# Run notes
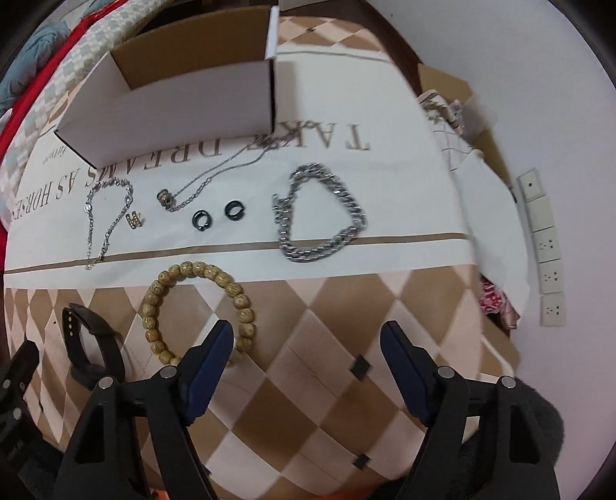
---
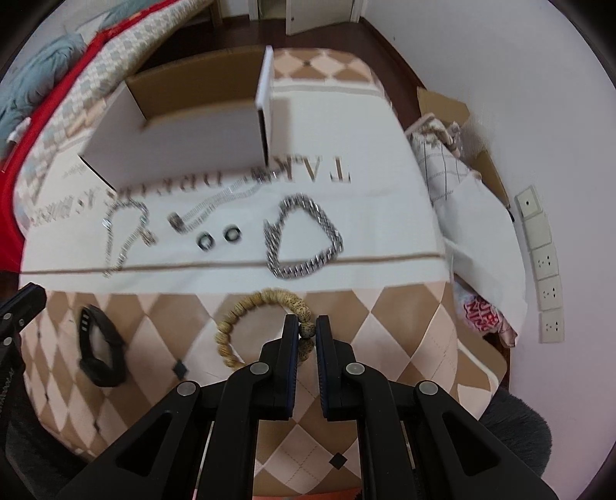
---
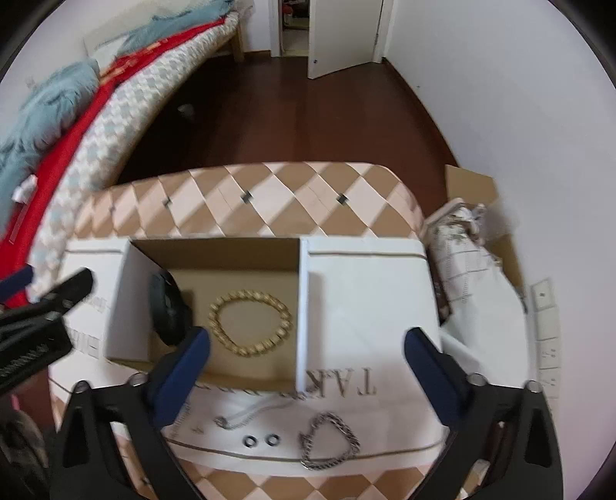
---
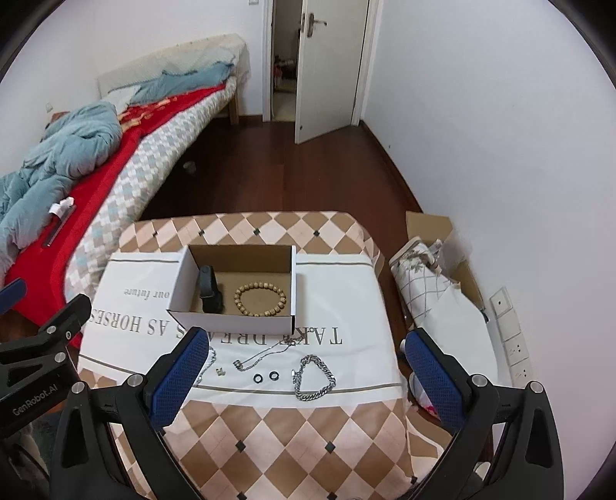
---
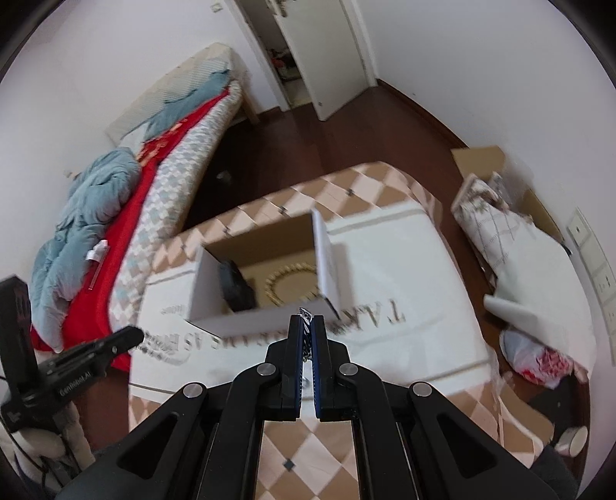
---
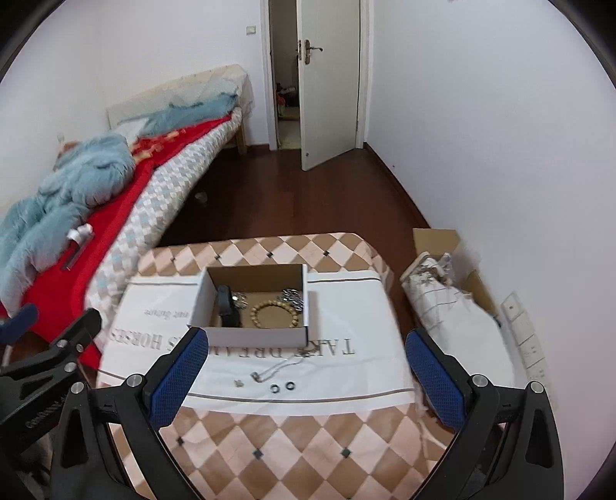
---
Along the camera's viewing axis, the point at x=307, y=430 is twenty-seven centimetres out.
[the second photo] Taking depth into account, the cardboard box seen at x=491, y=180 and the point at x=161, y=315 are eighty-seven centimetres apart.
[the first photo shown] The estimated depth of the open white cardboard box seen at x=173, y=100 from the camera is eleven centimetres.
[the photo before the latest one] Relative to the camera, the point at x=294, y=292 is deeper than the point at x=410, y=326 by seven centimetres.
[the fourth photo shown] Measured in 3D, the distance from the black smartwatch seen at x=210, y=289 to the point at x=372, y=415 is thirty centimetres.
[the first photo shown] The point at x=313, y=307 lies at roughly fifteen centimetres from the camera.
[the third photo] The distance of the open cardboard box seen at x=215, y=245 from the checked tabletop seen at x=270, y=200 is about eleven centimetres.
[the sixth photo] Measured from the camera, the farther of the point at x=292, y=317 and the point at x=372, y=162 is the point at x=372, y=162.
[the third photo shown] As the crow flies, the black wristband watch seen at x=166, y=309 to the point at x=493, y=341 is sixty-eight centimetres.
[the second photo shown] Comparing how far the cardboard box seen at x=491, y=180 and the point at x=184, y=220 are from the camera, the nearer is the point at x=184, y=220.
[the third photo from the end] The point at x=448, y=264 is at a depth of eighty-three centimetres.
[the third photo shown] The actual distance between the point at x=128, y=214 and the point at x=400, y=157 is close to one hundred six centimetres.
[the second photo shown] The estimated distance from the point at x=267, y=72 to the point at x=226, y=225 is fourteen centimetres.
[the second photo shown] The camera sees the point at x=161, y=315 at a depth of sixteen centimetres.
